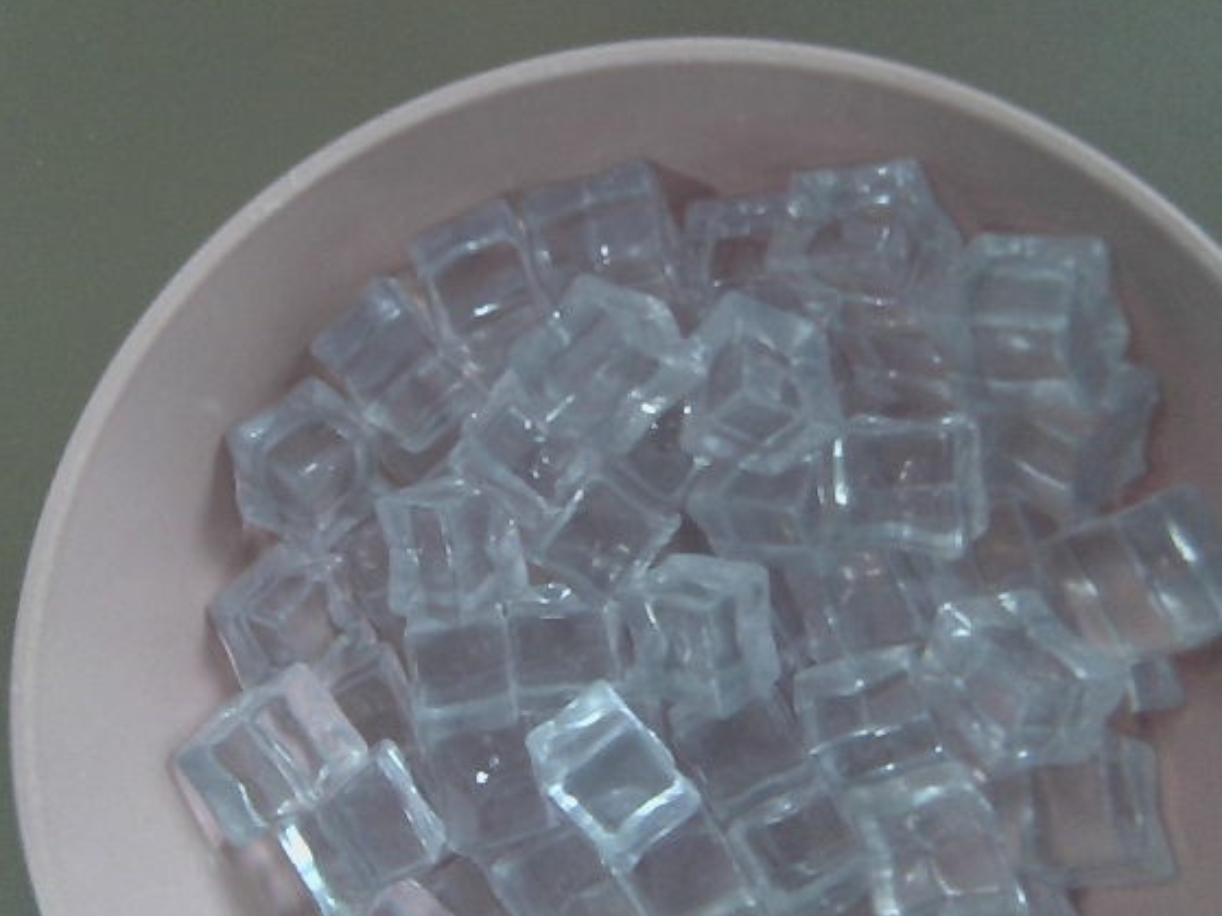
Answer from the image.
Operator: Grasp planning: width of the ice near (283,737)?
Robot: Around 0.9 inches across.
Operator: What length does the ice near (283,737) have?
Robot: About 1.2 inches, I think.
Operator: From this vantage point, how far off is the ice near (283,737)?
Robot: 7.3 inches, roughly.
